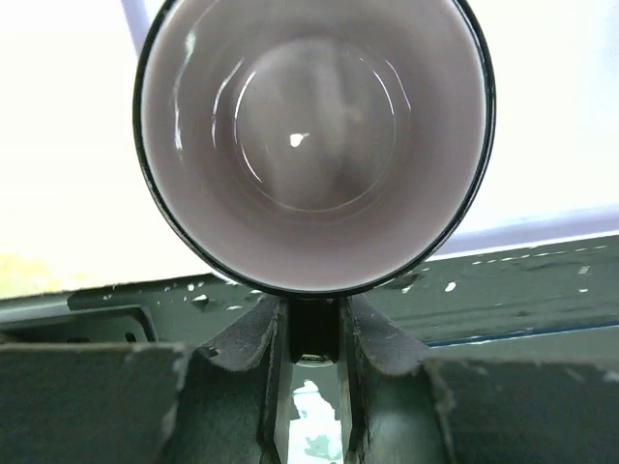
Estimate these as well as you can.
[INFO] d(the spot at [363, 20], the mauve mug at [314, 145]) (centimeters): 4.8
[INFO] camera range to the spot at [363, 20] (centimeters): 11.4
[INFO] d(the spot at [289, 132], the spot at [232, 58]) (centimeters): 3.5
